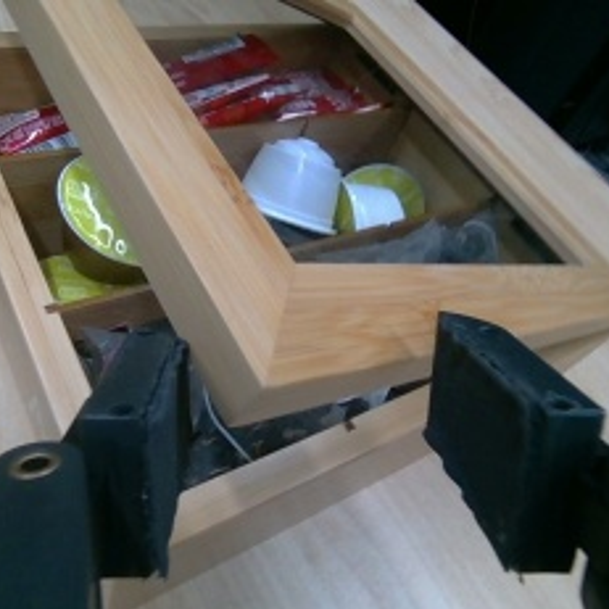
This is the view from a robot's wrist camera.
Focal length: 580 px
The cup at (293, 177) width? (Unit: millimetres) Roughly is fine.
40
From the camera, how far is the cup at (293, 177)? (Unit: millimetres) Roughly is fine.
246
